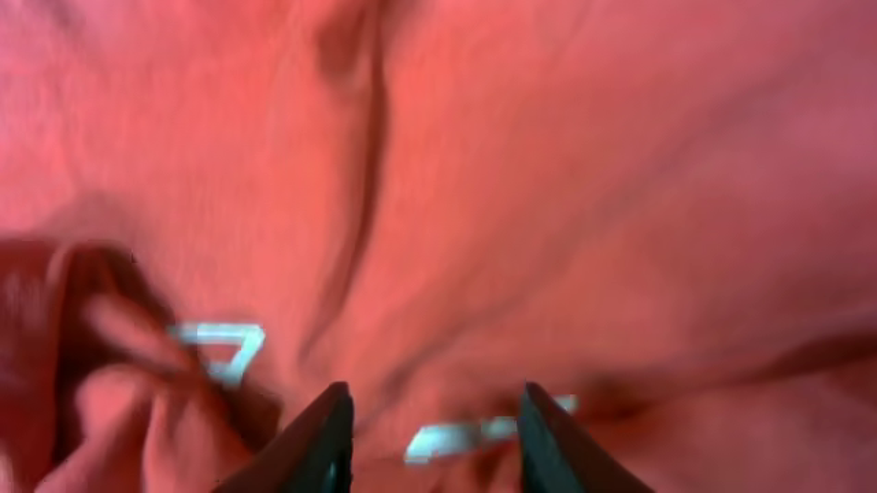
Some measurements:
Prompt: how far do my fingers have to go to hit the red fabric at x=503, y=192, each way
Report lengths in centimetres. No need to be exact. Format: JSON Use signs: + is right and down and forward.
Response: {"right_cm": 2, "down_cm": -3, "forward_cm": 6}

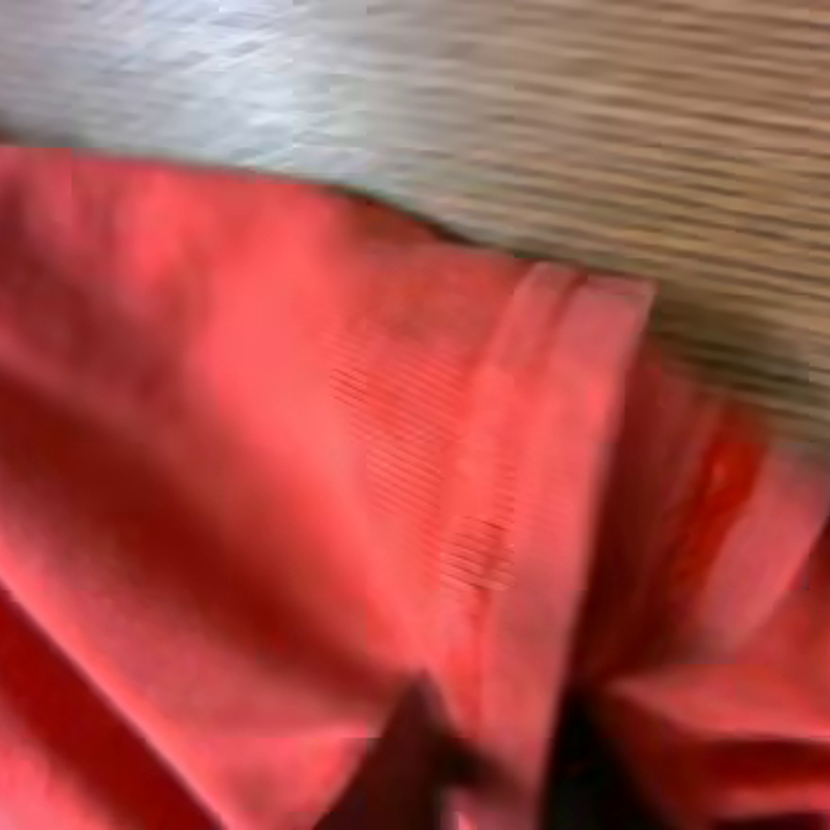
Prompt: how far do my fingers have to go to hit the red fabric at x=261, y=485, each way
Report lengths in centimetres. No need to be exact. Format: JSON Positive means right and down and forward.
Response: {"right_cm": -4, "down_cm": -1, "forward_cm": 3}

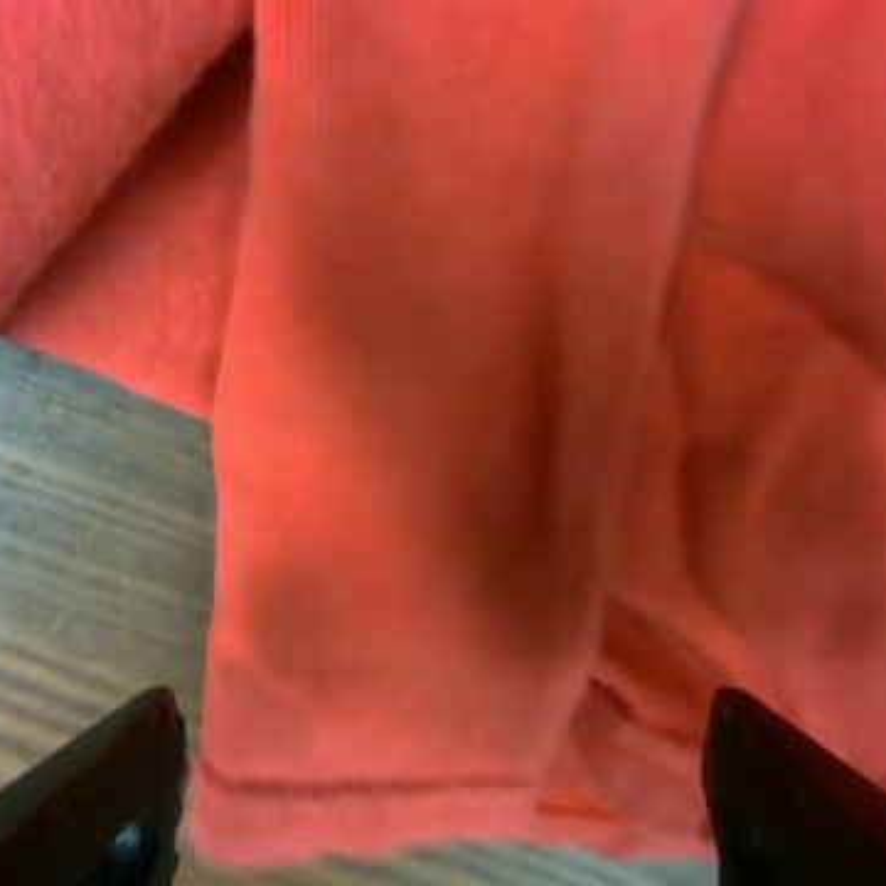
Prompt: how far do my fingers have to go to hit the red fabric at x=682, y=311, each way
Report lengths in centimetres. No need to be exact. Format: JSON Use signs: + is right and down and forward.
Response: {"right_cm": 3, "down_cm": -4, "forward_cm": 4}

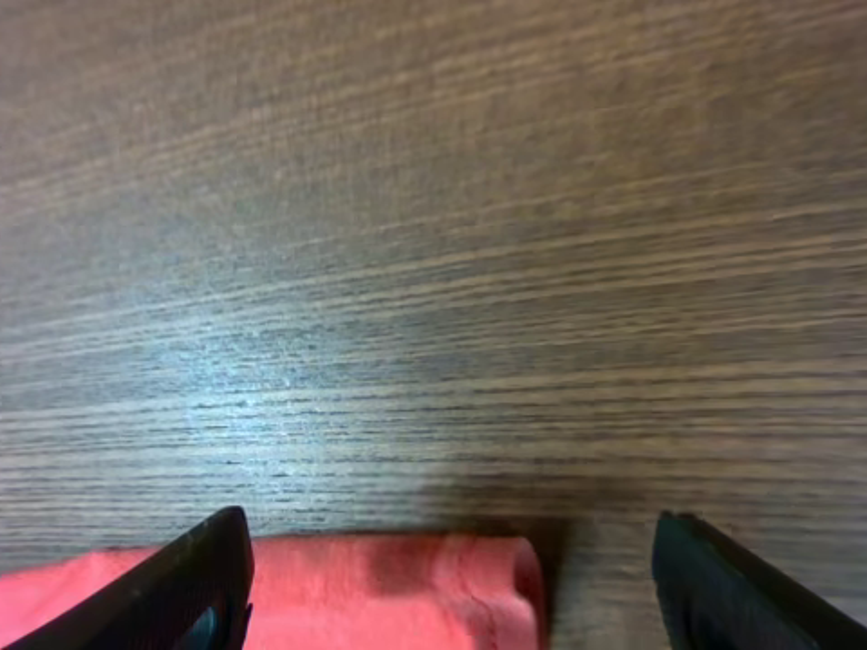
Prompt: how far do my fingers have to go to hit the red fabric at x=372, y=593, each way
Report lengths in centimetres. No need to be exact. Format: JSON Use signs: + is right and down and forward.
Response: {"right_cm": -2, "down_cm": 3, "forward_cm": 1}

